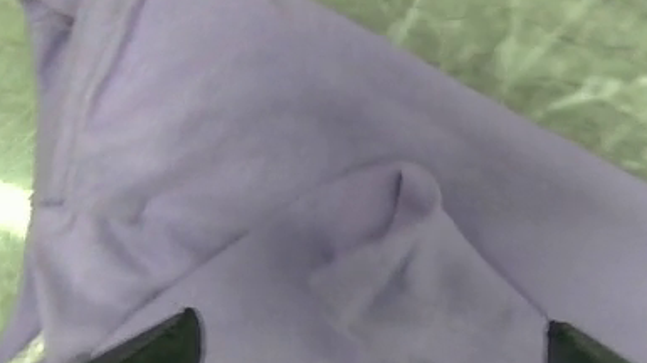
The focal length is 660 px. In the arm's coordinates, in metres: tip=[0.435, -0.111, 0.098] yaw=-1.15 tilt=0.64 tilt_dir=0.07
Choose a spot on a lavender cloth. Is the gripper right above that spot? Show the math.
Lavender cloth: pixel (372, 234)
Spot straight below the gripper: (323, 239)
Error right in the picture ≈ 0.017 m
Error up in the picture ≈ 0.001 m
Picture right, in the arm's axes = (cos(yaw), sin(yaw)) = (cos(-1.15), sin(-1.15)) = (0.408, -0.913)
Picture up, in the arm's axes = (-sin(yaw), cos(yaw)) = (0.913, 0.408)
Move = error right * picture right + error up * picture up = 0.017 * (0.408, -0.913) + 0.001 * (0.913, 0.408) = (0.008, -0.015) m
Target = tip + move = (0.435, -0.111) + (0.008, -0.015) = (0.443, -0.126) m
Distance to move = sqrt(0.008^2 + (-0.015)^2) = 0.017 m
Lined up (within 0.02 m)? 0.017 < 0.02, so yes
